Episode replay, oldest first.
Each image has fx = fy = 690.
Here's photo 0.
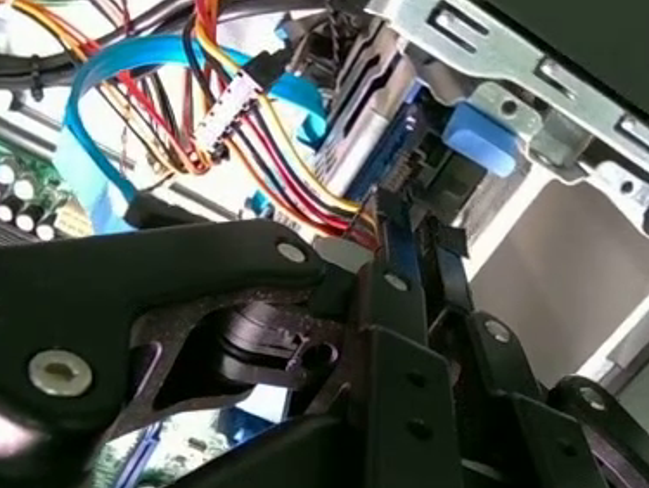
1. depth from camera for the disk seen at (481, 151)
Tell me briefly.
0.152 m, roughly.
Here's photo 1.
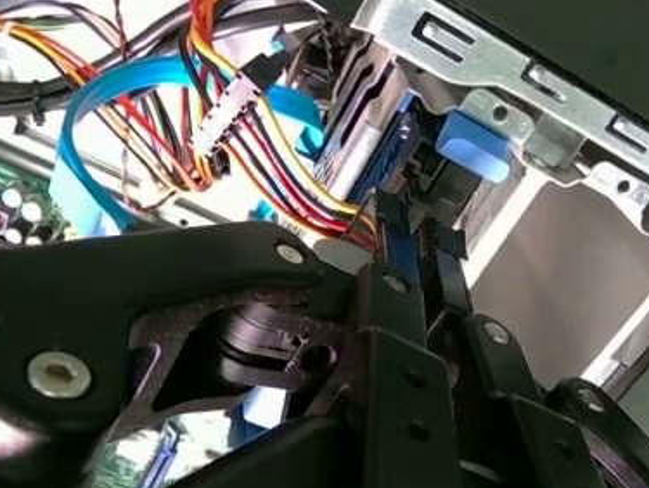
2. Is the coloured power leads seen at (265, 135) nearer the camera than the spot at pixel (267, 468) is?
No
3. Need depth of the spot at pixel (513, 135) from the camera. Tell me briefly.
Estimated at 0.154 m.
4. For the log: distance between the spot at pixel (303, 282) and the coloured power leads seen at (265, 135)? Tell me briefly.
Estimated: 0.055 m.
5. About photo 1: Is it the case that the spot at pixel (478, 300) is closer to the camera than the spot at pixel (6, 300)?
No
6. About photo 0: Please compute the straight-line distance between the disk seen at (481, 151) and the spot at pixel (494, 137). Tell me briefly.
About 0.004 m apart.
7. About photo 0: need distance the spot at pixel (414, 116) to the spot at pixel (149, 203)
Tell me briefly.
My estimate is 0.071 m.
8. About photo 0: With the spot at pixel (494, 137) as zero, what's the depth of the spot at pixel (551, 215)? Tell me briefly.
My estimate is 0.119 m.
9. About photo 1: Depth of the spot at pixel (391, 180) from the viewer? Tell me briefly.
Roughly 0.166 m from the viewpoint.
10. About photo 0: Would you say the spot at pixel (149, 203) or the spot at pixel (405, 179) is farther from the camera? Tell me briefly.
Farther: the spot at pixel (405, 179)
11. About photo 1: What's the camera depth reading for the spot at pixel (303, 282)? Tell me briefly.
0.108 m from the camera.
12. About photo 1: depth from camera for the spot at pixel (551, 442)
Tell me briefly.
Somewhere near 0.091 m.
